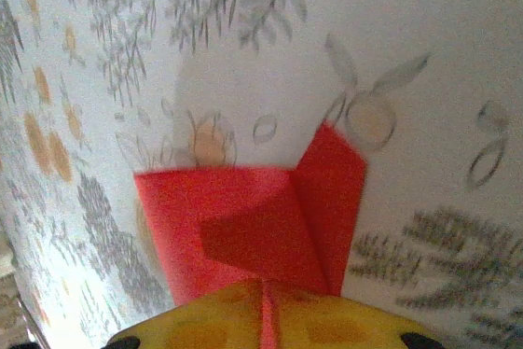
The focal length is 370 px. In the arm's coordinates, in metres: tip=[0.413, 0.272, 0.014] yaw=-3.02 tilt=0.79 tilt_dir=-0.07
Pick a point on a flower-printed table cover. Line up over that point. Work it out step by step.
Flower-printed table cover: pixel (125, 53)
Going straight down, the gripper lands at: (274, 291)
Gap right in the image ≈ -0.061 m
Gap up in the image ≈ 0.059 m
Image right, in the arm's axes = (cos(yaw), sin(yaw)) = (cos(-3.02), sin(-3.02)) = (-0.993, -0.121)
Image up, in the arm's axes = (-sin(yaw), cos(yaw)) = (0.121, -0.993)
Move = gap right · image right + gap up · image up = -0.061 · (-0.993, -0.121) + 0.059 · (0.121, -0.993) = (0.068, -0.051) m
Goal = tip + move = (0.413, 0.272) + (0.068, -0.051) = (0.481, 0.221) m
Length of the move = √(0.068² + (-0.051)²) = 0.085 m
Already lined up (within 0.02 m)? 0.085 ≥ 0.02, so no
